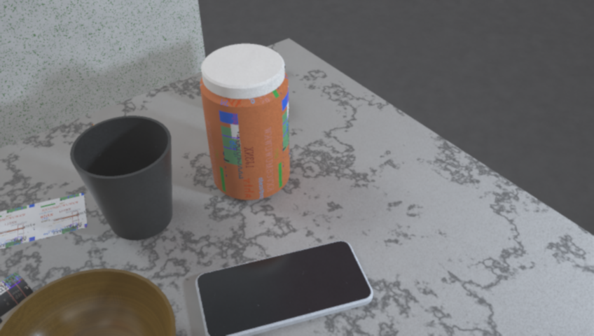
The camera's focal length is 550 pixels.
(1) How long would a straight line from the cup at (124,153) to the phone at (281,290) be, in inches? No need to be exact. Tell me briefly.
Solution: It comes to 8 in.
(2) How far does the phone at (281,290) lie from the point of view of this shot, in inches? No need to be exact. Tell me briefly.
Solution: It's about 20 in away.
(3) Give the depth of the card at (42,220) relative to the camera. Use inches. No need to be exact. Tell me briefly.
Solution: Somewhere near 23 in.
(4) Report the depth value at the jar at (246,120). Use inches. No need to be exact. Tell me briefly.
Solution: Depth: 20 in.
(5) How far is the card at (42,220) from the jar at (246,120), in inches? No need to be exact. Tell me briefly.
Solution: Around 10 in.
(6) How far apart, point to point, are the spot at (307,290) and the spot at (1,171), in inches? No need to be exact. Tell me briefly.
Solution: The distance is about 15 in.
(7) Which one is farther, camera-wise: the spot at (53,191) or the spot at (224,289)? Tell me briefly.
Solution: That's the spot at (53,191).
